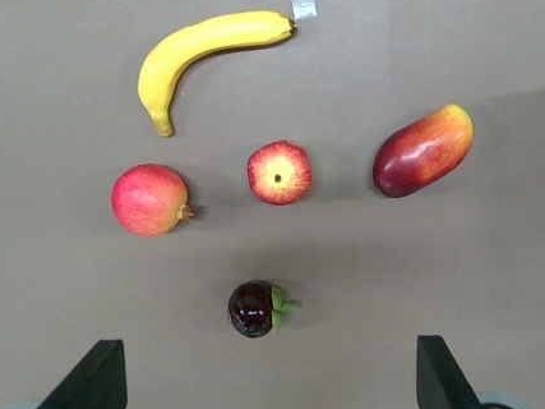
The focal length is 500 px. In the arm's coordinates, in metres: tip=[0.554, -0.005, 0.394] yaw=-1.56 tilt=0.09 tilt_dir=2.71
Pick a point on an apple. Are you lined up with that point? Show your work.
Apple: at (280, 175)
Spot straight below the gripper: (308, 165)
Offset right in the picture ≈ -0.028 m
Offset up in the picture ≈ -0.008 m
Picture right, in the arm's axes = (cos(yaw), sin(yaw)) = (cos(-1.56), sin(-1.56)) = (0.011, -1.000)
Picture up, in the arm's axes = (-sin(yaw), cos(yaw)) = (1.000, 0.011)
Move = offset right * picture right + offset up * picture up = -0.028 * (0.011, -1.000) + (-0.008) * (1.000, 0.011) = (-0.008, 0.028) m
Goal = tip + move = (0.554, -0.005) + (-0.008, 0.028) = (0.546, 0.023) m
Length of the move = sqrt((-0.008)^2 + 0.028^2) = 0.029 m
Lined up (within 0.02 m)? 0.029 >= 0.02, so no
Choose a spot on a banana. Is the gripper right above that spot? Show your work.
Banana: at (245, 28)
Spot straight below the gripper: (308, 165)
Offset right in the picture ≈ -0.063 m
Offset up in the picture ≈ 0.139 m
Picture right, in the arm's axes = (cos(yaw), sin(yaw)) = (cos(-1.56), sin(-1.56)) = (0.011, -1.000)
Picture up, in the arm's axes = (-sin(yaw), cos(yaw)) = (1.000, 0.011)
Move = offset right * picture right + offset up * picture up = -0.063 * (0.011, -1.000) + 0.139 * (1.000, 0.011) = (0.138, 0.065) m
Goal = tip + move = (0.554, -0.005) + (0.138, 0.065) = (0.692, 0.060) m
Length of the move = sqrt(0.138^2 + 0.065^2) = 0.153 m
Lined up (within 0.02 m)? 0.153 >= 0.02, so no
